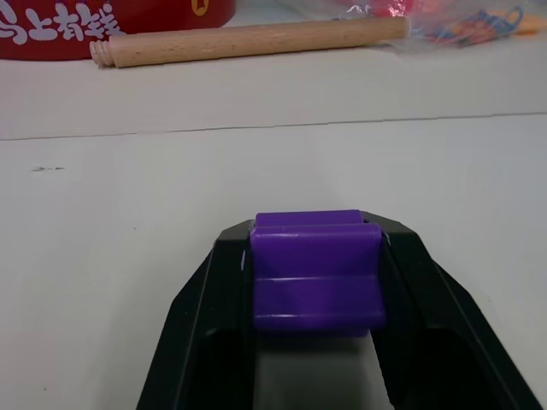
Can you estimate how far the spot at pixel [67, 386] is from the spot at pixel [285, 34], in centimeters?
20.6 cm
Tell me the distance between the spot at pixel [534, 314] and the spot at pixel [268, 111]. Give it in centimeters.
13.1 cm
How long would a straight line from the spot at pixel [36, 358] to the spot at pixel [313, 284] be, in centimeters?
7.0 cm
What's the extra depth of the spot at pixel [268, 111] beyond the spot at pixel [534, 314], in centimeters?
7.1 cm
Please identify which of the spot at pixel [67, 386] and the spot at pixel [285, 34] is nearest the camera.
The spot at pixel [67, 386]
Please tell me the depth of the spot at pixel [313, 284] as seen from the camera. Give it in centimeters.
7.4 cm
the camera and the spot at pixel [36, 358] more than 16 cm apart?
No
